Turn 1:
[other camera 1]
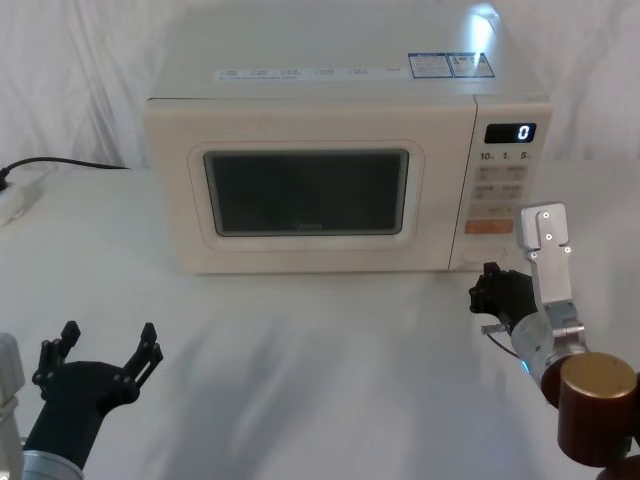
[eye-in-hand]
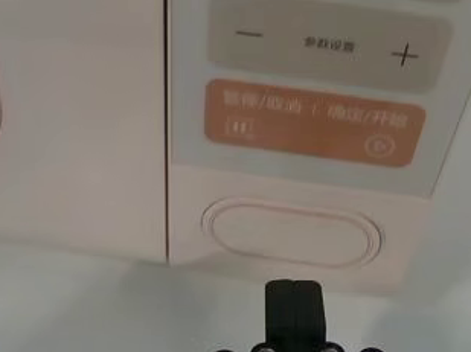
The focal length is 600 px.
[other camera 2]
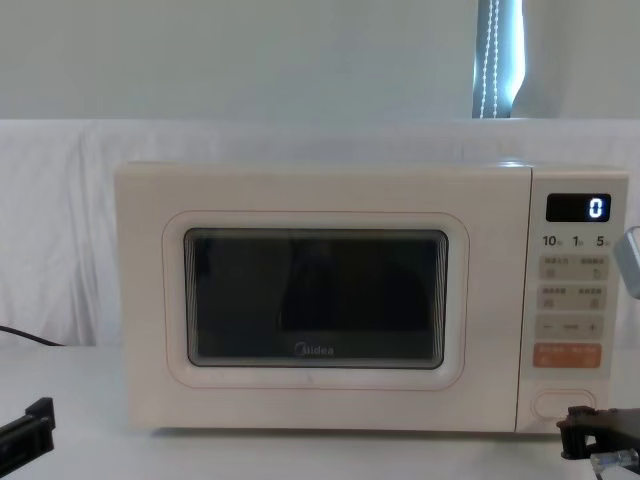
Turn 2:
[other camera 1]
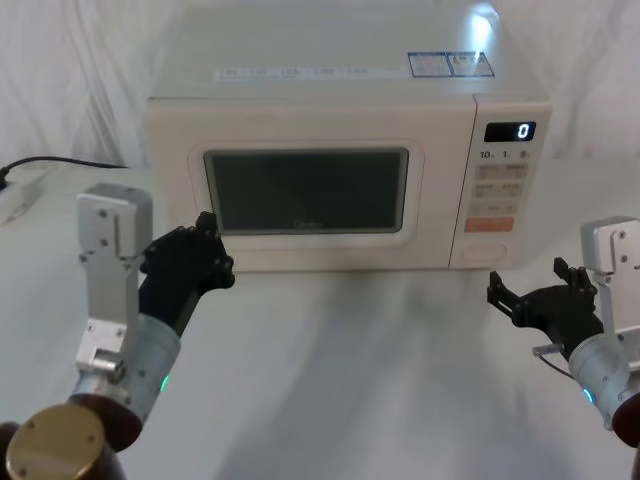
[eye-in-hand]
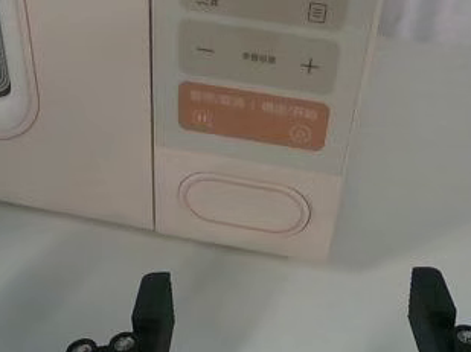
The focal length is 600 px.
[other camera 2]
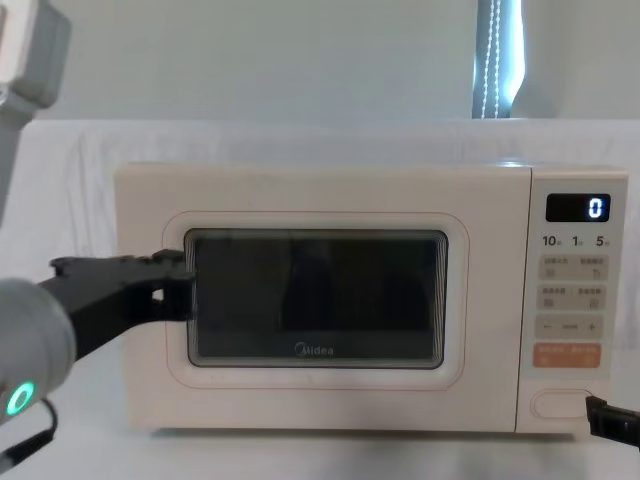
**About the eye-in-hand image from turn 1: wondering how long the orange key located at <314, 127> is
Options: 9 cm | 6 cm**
6 cm

